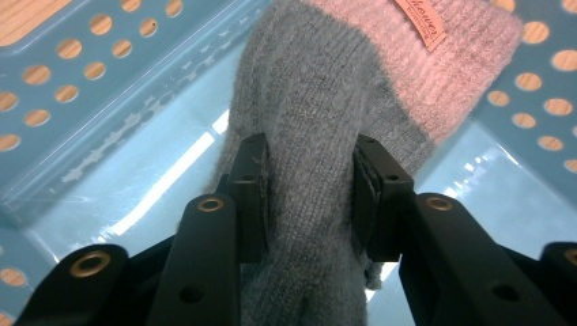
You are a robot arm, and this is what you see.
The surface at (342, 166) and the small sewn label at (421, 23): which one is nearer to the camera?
surface at (342, 166)
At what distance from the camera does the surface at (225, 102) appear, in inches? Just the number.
6.3
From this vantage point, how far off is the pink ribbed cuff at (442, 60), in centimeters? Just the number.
11.8
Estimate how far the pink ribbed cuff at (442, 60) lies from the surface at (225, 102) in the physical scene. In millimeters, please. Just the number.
106
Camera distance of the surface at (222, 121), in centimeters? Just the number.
15.8
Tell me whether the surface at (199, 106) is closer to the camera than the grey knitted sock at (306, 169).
No.
